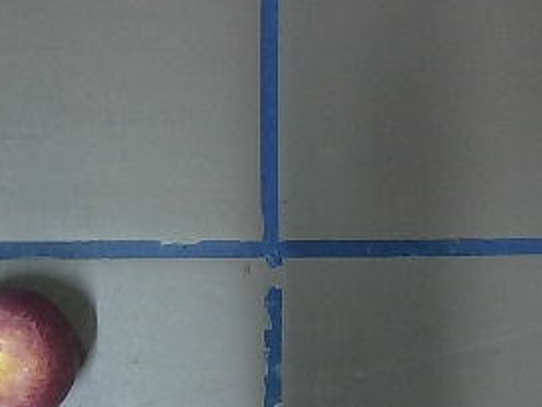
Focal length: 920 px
point (271, 237) distance from lens: 52.1 cm
true distance point (499, 316) to point (191, 12): 24.5 cm
depth reading for point (191, 12): 51.0 cm
point (364, 404) ↔ point (312, 326) distance: 5.5 cm
point-to-point distance point (427, 261)–point (271, 237): 9.1 cm
lens-to-point (372, 229) distance: 52.3 cm
